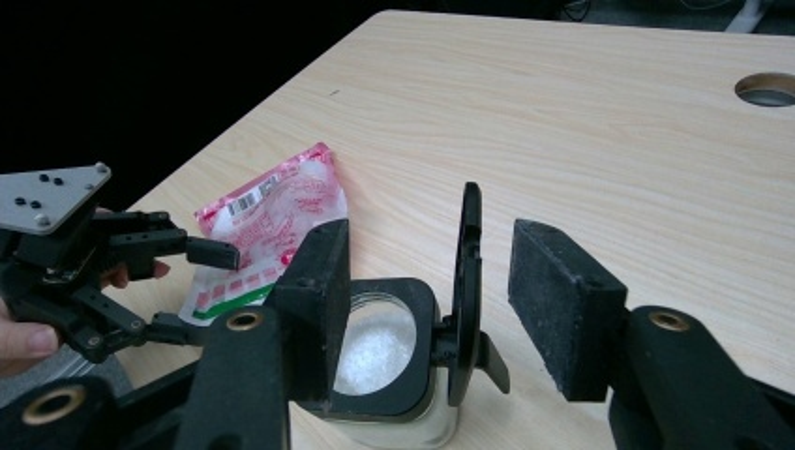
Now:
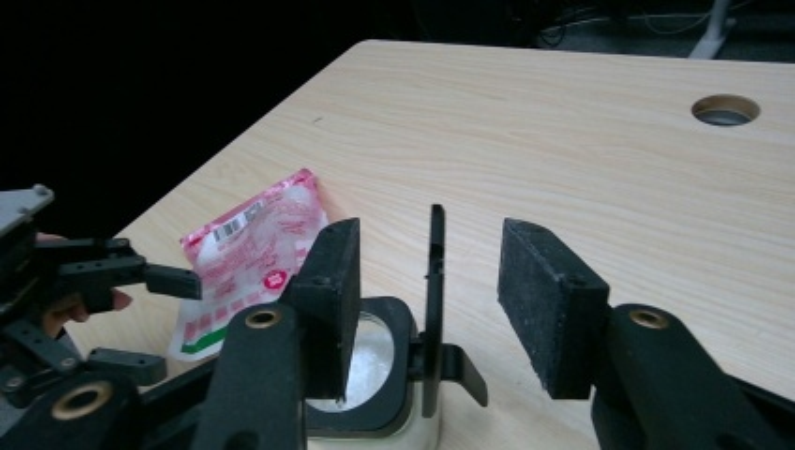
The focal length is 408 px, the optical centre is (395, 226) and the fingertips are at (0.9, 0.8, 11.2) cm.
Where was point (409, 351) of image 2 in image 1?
[432, 335]
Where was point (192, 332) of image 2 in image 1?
[204, 301]
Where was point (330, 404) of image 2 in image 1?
[349, 387]
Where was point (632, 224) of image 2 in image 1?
[666, 209]
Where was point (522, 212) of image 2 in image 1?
[547, 194]
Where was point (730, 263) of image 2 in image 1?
[772, 253]
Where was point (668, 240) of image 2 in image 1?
[704, 228]
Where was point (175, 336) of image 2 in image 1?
[186, 304]
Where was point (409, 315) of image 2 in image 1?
[432, 298]
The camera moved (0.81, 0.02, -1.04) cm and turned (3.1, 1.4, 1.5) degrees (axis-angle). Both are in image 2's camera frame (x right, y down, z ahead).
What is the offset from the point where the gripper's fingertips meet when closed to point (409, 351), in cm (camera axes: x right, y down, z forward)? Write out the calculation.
Same point in image 1: (432, 335)
Lens distortion: small
Without the rotation = (432, 335) rotated by (-3.1, -1.4, -1.5) degrees = (426, 358)
Shift in x = 426 − 409 = 17 px
Pixels from centre = 426 − 395 = 31 px
Depth = (focal length × move right − pixels from centre × move ahead) / shift = (408 × 0.81 − 31 × (-1.04)) / 17 = (330.48 − (-32.24)) / 17 = 362.72 / 17 = 21.3 cm
Right of the camera = (x − centre x) × depth / focal length = (409 − 395) × 21.3 / 408 = 0.7 cm
Down from the camera = (y − centre y) × depth / focal length = (351 − 226) × 21.3 / 408 = 6.5 cm
Offset = (right, down, depth) − fingertips = (0.7, 6.5, 21.3) − (0.9, 0.8, 11.2) = (-0.2, 5.7, 10.1) cm
Between the fingers? no
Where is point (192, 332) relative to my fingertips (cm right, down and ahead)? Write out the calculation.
Same point in image 1: (204, 301)
Lens distortion: small
Without the rotation = (204, 301) rotated by (-3.1, -1.4, -1.5) degrees = (192, 330)
Shift in y = 330 − 332 = -2 px, too small to triangulate
Depth by eye ≈ 29.4 cm
Right of the camera ≈ -14.8 cm
Down from the camera ≈ 7.7 cm
Offset = (right, down, depth) − fingertips = (-14.8, 7.7, 29.4) − (0.9, 0.8, 11.2) = (-15.7, 6.9, 18.2) cm
Between the fingers? no
